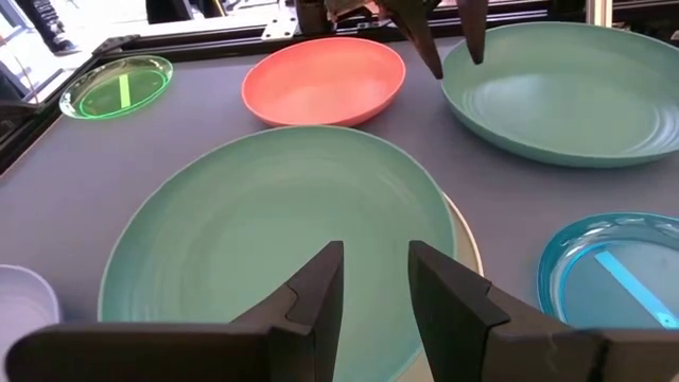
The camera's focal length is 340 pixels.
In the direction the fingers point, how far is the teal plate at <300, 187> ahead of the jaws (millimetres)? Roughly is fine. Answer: about 205 millimeters
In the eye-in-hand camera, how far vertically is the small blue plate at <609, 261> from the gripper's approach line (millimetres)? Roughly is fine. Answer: 75 millimeters down
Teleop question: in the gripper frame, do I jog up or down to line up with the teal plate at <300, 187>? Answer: down
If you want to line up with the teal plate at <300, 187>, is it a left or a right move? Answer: left
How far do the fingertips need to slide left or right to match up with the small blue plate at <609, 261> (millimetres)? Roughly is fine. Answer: 184 millimeters right
